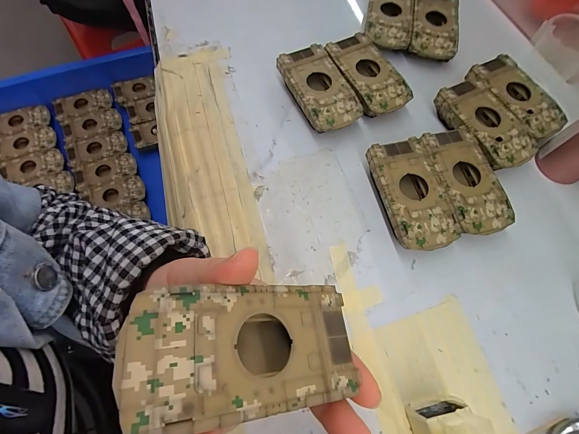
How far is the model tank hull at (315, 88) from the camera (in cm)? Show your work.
Edge pixels: (295, 51), (343, 127)
Actual size ≈ 8.9 cm
Apparent size = sqrt((343 - 295)^2 + (127 - 51)^2) = 90 px
Focal length ≈ 300 px
Depth = focal length * actual size / apparent size = 300 * 8.9 / 90 = 29.7 cm
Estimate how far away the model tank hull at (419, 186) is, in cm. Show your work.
Edge pixels: (392, 142), (434, 249)
Actual size ≈ 9.9 cm
Apparent size = sqrt((434 - 392)^2 + (249 - 142)^2) = 115 px
Depth = focal length * actual size / apparent size = 300 * 9.9 / 115 = 25.8 cm
